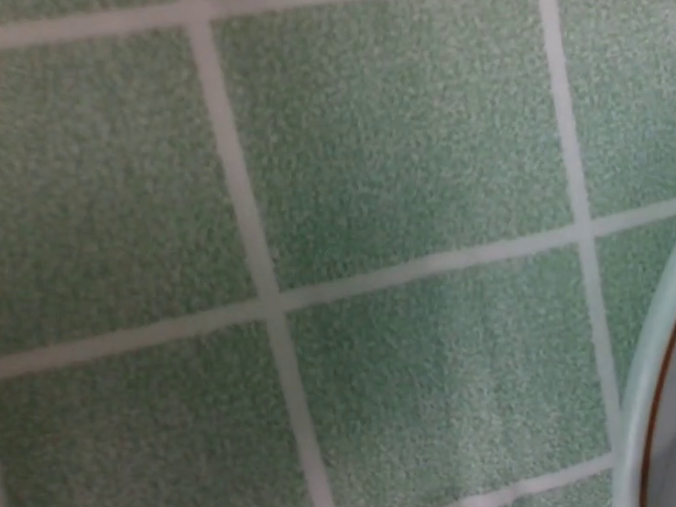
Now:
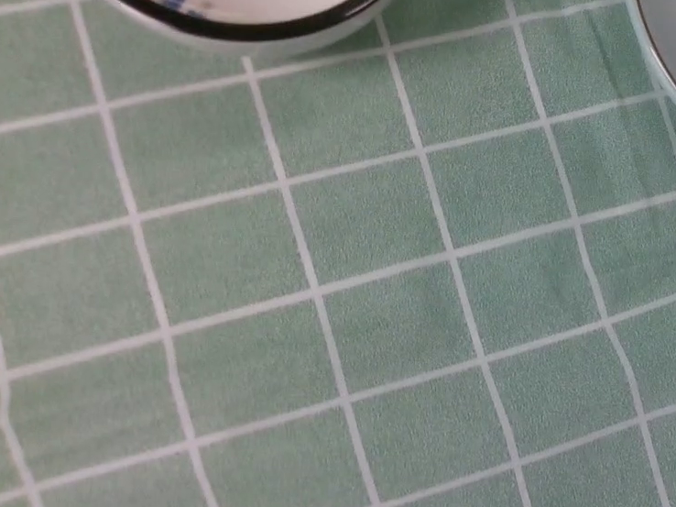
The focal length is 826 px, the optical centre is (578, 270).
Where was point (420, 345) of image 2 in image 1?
out of view
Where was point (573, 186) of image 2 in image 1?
out of view
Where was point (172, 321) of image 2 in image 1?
out of view
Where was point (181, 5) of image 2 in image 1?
out of view
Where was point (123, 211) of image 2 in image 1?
out of view
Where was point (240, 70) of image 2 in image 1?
out of view
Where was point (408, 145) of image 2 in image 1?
out of view
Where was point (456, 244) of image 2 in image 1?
out of view
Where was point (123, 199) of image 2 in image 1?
out of view
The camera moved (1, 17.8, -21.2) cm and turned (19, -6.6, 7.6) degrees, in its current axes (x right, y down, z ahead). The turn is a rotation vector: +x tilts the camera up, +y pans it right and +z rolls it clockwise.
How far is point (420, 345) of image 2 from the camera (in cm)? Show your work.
Match in image 1: out of view, so can't triangulate
Depth by eye ≈ 29.0 cm
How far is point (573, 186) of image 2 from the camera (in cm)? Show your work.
Match in image 1: out of view, so can't triangulate
Depth by eye ≈ 31.2 cm
